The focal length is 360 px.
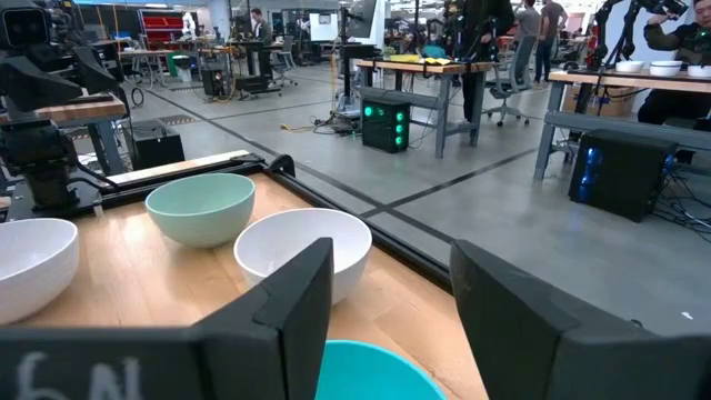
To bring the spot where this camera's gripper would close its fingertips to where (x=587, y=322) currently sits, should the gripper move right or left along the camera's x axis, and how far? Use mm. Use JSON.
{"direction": "right", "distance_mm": 28}

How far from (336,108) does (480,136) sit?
171.8 centimetres

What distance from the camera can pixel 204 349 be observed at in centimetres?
3.6

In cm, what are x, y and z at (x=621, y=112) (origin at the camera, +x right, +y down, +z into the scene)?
(240.1, -75.6, 318.6)

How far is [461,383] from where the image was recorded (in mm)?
319

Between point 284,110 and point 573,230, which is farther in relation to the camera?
point 284,110

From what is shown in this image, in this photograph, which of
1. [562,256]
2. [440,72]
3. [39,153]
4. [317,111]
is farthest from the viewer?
[317,111]

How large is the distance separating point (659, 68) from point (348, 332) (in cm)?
295.2

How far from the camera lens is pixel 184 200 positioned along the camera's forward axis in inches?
21.98

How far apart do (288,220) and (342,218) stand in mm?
71

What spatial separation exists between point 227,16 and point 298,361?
596.9cm

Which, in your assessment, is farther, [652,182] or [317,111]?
[317,111]

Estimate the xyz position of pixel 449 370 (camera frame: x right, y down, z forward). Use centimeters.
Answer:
(8.8, 16.1, 33.2)

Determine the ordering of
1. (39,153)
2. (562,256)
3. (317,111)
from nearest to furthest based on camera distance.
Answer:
(39,153)
(562,256)
(317,111)

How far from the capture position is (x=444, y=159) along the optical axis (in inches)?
132.62

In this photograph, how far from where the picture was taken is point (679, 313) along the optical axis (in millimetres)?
1585

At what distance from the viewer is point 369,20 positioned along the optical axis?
3477 millimetres

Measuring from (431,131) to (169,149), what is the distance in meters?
2.589

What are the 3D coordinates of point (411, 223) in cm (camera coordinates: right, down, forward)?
(36.3, 17.0, 228.2)

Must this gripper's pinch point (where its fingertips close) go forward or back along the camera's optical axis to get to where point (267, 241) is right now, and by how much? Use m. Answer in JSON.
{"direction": "forward", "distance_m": 0.335}

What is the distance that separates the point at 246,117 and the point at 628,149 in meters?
4.192

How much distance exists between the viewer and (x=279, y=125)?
14.717 ft

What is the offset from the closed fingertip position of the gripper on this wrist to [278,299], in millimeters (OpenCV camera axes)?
(-25, 1, -41)

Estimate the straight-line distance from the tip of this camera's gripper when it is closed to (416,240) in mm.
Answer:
2027

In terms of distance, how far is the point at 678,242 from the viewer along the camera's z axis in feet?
6.874

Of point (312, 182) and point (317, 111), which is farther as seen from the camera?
point (317, 111)

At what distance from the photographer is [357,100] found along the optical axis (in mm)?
4270
